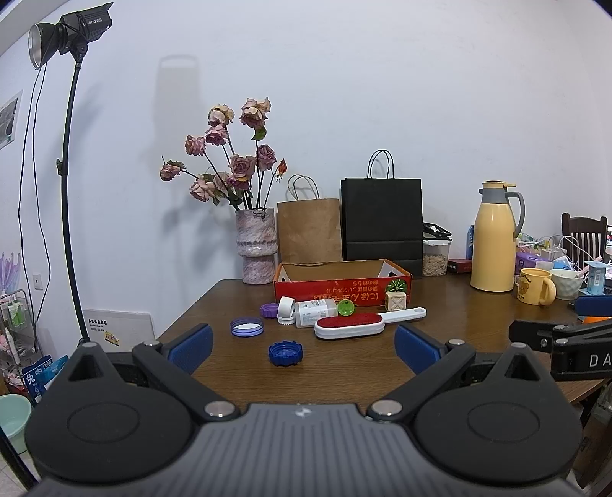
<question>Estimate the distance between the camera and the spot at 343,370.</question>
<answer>40.7 cm</answer>
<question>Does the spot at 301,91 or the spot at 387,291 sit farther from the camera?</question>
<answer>the spot at 301,91</answer>
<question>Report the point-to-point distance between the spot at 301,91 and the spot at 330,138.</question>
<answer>21.1 cm</answer>
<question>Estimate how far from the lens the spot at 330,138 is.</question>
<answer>94.8 cm</answer>
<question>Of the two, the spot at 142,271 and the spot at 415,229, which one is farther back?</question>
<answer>the spot at 142,271</answer>
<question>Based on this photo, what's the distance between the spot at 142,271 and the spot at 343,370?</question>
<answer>97.2 cm</answer>
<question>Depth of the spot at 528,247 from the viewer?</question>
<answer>87.9 cm</answer>
